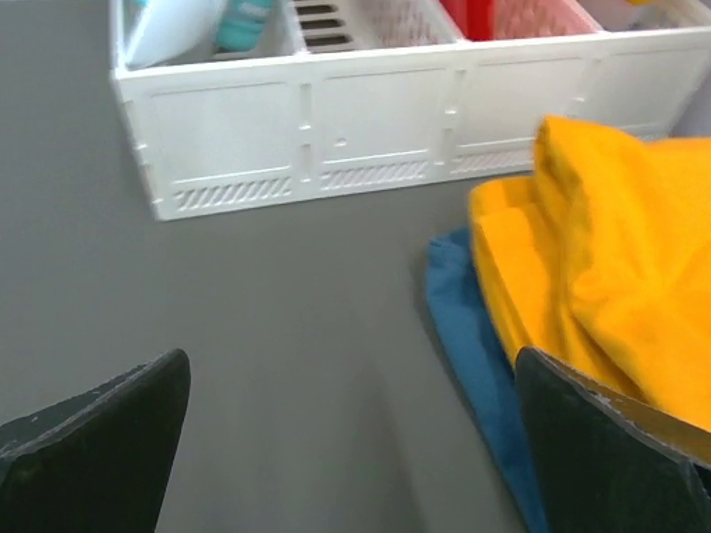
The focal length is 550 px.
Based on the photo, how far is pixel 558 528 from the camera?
11.6 cm

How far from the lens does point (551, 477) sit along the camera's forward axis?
12.1 cm

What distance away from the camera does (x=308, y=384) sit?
248 millimetres

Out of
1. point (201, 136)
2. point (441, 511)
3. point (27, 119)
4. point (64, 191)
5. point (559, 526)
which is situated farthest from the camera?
point (27, 119)

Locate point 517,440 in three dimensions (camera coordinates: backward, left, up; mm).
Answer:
(-226, -69, -73)

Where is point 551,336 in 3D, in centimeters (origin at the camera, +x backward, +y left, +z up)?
(-21.6, -7.9, -2.8)

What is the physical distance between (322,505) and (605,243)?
0.15 meters

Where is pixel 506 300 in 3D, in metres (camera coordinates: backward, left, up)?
(-0.236, -0.066, -0.015)

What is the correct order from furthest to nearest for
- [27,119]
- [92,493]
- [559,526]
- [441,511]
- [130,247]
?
[27,119] → [130,247] → [441,511] → [559,526] → [92,493]

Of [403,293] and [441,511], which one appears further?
[403,293]

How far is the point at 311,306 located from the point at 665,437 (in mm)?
203

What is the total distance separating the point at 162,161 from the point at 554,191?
0.613 ft

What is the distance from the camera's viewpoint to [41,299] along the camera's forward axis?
0.875 ft

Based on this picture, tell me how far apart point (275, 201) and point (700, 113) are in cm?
29.0

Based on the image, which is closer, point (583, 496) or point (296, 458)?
point (583, 496)

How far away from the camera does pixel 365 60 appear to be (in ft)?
0.85

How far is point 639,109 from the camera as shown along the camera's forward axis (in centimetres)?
33.0

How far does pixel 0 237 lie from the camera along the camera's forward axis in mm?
289

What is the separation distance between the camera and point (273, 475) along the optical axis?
221 millimetres

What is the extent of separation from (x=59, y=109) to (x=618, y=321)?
353mm

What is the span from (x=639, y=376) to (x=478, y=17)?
0.19 meters

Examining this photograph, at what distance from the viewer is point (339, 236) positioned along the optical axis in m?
0.31

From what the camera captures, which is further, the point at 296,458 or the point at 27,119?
the point at 27,119
